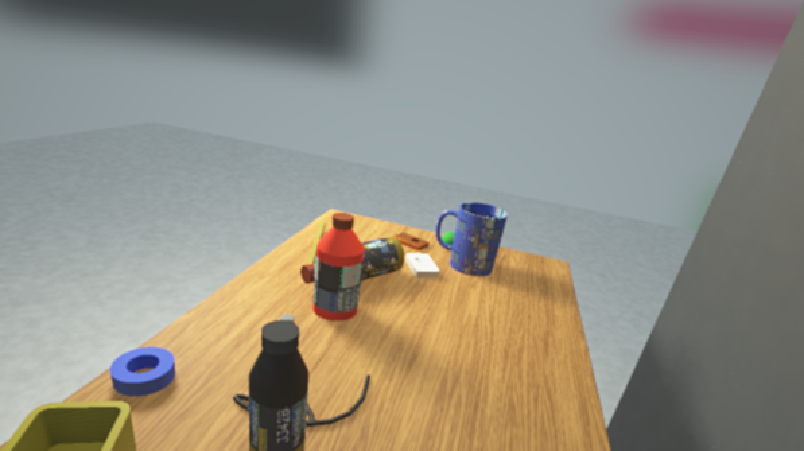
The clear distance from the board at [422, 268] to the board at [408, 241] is 4.3 cm.
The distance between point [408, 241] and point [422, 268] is 13.1 cm.
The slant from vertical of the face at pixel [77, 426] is 0°.
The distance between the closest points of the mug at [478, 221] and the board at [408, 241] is 4.2 cm.
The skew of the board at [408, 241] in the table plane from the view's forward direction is 57°.
